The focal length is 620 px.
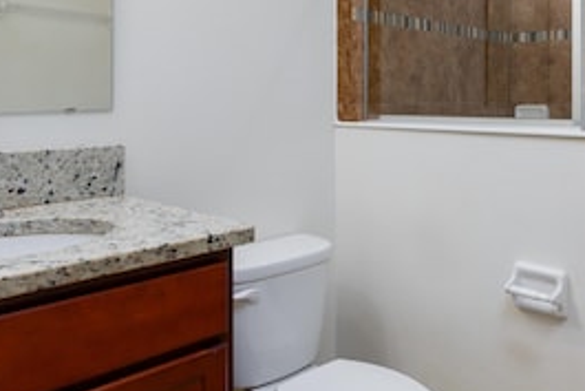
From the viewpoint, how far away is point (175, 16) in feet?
5.61

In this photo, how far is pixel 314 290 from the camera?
1781mm

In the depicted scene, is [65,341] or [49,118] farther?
[49,118]

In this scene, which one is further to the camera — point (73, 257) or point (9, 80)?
point (9, 80)

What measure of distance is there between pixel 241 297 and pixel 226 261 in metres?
0.42

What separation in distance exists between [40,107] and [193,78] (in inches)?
15.8

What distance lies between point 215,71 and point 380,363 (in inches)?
42.8

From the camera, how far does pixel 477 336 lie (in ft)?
5.93

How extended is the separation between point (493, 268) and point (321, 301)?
49cm

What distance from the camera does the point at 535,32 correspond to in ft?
6.19

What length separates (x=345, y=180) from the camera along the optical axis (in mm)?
2142

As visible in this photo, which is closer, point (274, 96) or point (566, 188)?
point (566, 188)

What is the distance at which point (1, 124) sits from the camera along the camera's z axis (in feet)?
4.91

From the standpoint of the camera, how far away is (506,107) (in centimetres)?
187

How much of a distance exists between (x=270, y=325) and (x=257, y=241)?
11.4 inches

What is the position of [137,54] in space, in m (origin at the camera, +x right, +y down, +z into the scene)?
(-0.40, -0.38, 1.66)

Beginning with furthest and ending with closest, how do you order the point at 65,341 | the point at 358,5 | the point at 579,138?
the point at 358,5, the point at 579,138, the point at 65,341

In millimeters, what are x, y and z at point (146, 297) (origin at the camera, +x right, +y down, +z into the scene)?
(-238, 164, 1131)

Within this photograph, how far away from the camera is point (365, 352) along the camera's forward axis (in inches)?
85.5

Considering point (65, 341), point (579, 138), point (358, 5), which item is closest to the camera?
point (65, 341)

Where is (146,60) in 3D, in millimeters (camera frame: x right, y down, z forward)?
(-376, -363, 1676)

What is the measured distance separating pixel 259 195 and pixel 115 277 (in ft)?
2.86

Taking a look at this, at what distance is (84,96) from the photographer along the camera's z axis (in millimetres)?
1584
